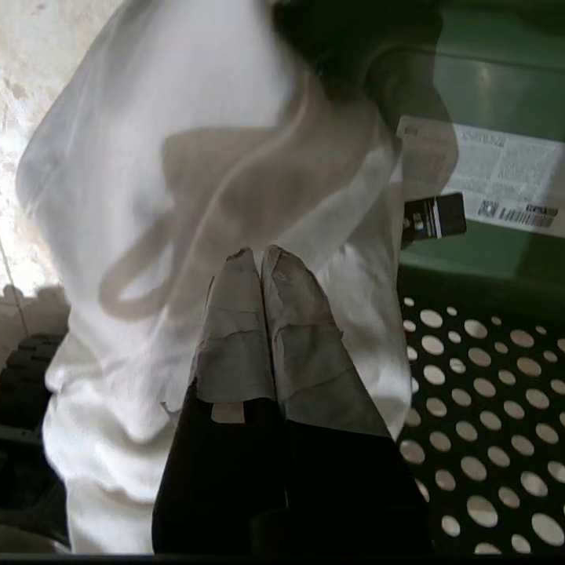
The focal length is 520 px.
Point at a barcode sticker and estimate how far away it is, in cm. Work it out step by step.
Pixel: (529, 180)
Opposite edges: (521, 230), (537, 138)
Span in the image = sqrt((537 - 521)^2 + (230 - 138)^2) = 93 px
Real span: about 7.5 cm
Distance = focal length * real span / span in the image = 520 * 7.5 / 93 = 41.9 cm
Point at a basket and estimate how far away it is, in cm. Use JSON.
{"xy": [537, 259], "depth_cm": 43.2}
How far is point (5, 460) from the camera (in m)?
0.43
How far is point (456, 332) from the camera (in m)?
0.46
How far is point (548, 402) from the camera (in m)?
0.39
